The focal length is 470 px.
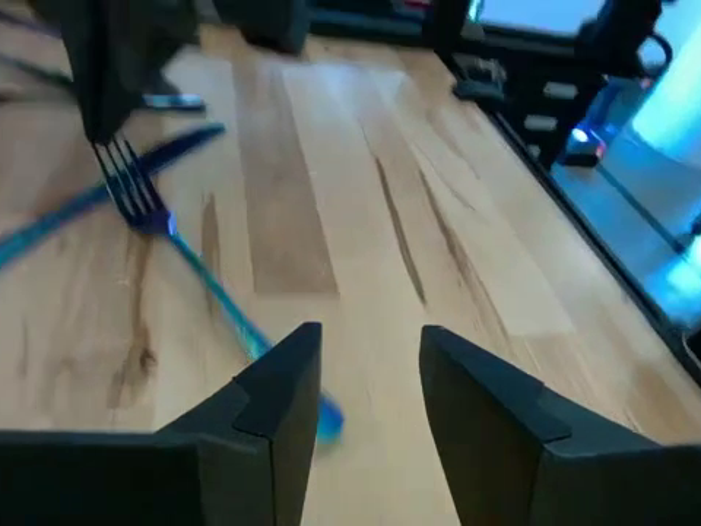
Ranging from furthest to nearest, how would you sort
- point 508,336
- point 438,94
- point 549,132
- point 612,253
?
point 549,132 → point 438,94 → point 612,253 → point 508,336

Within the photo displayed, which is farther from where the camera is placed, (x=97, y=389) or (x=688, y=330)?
(x=688, y=330)

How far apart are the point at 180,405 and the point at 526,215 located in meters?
0.263

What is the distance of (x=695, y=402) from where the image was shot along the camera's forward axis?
0.252 m

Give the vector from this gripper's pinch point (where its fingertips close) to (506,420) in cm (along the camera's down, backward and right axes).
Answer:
(0.2, 4.3, 1.8)

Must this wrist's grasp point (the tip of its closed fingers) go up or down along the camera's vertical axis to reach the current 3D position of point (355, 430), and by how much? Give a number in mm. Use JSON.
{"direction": "down", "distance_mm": 50}

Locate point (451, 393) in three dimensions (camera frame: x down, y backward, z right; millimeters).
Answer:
(23, -85, 18)

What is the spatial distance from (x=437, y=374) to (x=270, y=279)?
165 millimetres

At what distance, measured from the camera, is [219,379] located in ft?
0.653

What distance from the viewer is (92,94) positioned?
0.790 ft

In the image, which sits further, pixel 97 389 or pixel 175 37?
pixel 175 37

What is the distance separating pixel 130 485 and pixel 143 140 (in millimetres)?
314

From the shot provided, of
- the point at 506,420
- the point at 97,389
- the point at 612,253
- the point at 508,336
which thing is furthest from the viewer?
the point at 612,253

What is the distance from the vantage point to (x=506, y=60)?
1.822 ft

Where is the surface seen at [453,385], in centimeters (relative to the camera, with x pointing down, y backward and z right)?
(2.1, -8.4, 1.8)

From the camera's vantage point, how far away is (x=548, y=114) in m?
0.614

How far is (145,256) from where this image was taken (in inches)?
9.34

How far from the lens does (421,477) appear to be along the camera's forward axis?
0.189 metres

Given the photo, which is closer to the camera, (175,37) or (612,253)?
(175,37)

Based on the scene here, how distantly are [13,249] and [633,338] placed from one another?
0.332 meters

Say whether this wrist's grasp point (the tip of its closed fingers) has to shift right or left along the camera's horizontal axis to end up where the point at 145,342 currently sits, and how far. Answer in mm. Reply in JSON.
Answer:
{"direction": "left", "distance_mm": 94}

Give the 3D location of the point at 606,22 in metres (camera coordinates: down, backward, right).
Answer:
(-0.281, -0.570, 0.299)

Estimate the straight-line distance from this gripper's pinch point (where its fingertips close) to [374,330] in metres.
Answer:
0.128

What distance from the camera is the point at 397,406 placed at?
8.25 inches

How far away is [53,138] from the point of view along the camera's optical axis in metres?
0.288

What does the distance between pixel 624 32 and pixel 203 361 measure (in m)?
0.620

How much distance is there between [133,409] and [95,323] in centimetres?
4.8
